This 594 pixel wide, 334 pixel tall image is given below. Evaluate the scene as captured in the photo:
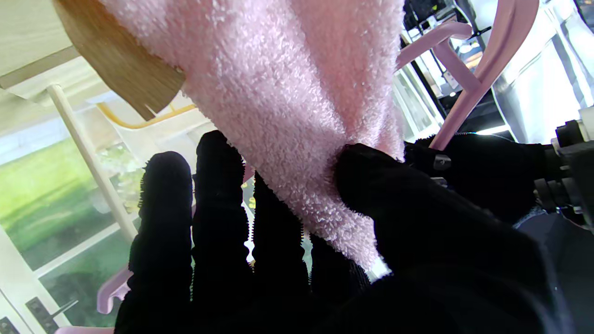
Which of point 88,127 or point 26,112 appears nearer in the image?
point 26,112

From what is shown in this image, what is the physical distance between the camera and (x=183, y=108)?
0.546m

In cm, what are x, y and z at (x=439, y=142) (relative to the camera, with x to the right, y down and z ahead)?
(11.5, -2.0, 19.1)

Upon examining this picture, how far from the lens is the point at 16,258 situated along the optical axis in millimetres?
380

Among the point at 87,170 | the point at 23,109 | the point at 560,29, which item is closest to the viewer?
the point at 23,109

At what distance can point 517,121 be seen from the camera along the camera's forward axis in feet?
3.898

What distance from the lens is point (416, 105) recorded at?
81.4 cm

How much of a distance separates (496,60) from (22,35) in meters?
0.431

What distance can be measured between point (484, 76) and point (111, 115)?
22.38 inches

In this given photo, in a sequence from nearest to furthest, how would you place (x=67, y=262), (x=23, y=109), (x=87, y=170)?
1. (x=23, y=109)
2. (x=67, y=262)
3. (x=87, y=170)

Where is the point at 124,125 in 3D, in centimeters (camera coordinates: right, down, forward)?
(-31.6, -8.4, 48.9)

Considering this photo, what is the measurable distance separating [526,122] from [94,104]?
1704 millimetres

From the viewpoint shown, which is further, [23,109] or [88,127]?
[88,127]

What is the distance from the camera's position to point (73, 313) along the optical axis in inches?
15.46

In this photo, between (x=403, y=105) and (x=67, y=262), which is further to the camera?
(x=403, y=105)

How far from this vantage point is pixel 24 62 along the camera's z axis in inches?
11.15

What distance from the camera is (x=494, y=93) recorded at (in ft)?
3.776

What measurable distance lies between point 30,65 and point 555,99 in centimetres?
203.0

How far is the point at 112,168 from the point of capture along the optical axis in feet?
1.513

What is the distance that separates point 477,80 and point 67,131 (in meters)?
0.595

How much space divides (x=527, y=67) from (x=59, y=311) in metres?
1.941

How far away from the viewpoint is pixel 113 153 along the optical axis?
469 millimetres

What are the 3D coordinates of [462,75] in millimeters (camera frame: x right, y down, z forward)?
(131, -70, 188)
